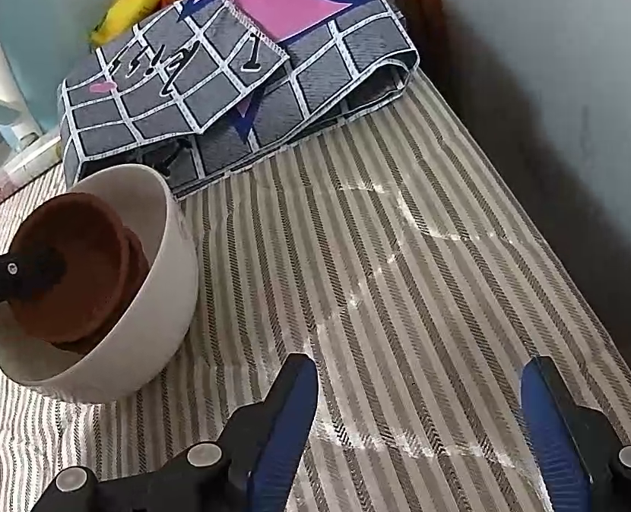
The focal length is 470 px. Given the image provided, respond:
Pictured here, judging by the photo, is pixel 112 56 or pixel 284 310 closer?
pixel 284 310

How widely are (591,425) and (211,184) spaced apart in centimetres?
25.8

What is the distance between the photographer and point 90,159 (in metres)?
0.253

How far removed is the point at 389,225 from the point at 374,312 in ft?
0.159

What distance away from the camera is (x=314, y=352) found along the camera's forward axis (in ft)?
0.652

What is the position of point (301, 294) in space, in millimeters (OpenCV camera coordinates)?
(-7, 18, 219)

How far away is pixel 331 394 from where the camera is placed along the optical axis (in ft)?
0.604

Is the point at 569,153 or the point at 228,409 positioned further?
the point at 569,153

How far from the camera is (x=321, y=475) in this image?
0.545ft

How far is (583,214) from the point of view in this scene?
375mm

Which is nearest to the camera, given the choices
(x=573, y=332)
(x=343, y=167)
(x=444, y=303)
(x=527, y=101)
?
(x=573, y=332)

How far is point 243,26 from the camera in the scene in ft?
0.999

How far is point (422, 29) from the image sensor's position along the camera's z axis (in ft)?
1.796

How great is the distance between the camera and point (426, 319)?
19.0 centimetres

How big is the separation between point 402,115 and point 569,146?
0.186 m

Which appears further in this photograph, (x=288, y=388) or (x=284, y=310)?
(x=284, y=310)

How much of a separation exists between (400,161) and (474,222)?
0.198 feet

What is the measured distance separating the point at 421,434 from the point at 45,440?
20.8cm

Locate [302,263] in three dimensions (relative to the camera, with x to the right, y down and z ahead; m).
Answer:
(-0.007, 0.004, 0.229)

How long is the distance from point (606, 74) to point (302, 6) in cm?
21.9

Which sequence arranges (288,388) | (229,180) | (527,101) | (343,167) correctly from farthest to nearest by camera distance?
(527,101) → (229,180) → (343,167) → (288,388)

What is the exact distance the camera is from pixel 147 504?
7.1 centimetres

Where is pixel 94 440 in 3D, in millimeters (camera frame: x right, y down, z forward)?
(-118, 93, 210)
